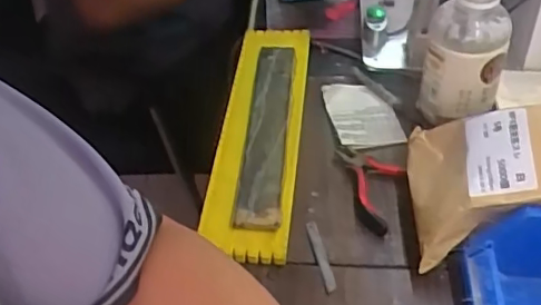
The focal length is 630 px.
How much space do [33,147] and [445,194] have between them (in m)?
0.326

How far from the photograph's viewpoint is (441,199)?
515 millimetres

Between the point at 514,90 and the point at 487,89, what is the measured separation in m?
0.101

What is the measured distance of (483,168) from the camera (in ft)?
1.652

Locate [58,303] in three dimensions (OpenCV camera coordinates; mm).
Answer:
(-116, 83, 341)

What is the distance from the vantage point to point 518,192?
1.587 ft

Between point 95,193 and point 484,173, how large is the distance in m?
0.306

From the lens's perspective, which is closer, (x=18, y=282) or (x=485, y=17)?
(x=18, y=282)

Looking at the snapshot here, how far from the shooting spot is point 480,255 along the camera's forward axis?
501 millimetres

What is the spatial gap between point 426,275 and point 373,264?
0.148 feet

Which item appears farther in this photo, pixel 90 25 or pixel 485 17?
pixel 90 25

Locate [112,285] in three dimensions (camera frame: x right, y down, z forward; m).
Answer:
(-0.089, 0.075, 0.354)

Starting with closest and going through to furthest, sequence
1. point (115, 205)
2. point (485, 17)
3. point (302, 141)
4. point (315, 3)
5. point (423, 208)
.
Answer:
point (115, 205), point (423, 208), point (485, 17), point (302, 141), point (315, 3)

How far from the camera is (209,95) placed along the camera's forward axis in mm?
956

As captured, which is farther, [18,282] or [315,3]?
[315,3]

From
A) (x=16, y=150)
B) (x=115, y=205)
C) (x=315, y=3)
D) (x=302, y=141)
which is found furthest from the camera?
(x=315, y=3)

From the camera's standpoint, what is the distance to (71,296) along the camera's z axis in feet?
1.123

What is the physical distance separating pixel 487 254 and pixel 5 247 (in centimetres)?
35.8

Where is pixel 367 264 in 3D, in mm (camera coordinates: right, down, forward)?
(84, 97, 543)

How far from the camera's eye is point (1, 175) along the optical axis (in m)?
0.307

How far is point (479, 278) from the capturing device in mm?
485

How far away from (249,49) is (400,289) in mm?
363

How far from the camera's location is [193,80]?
952 millimetres
